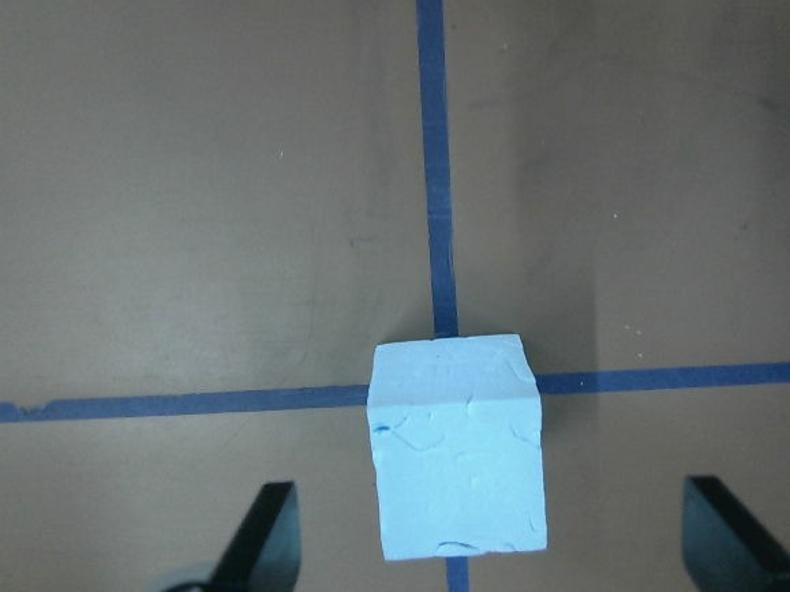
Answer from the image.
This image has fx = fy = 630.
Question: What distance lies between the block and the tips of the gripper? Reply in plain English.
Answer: Distance from the claw tips to the block is estimated at 55 mm.

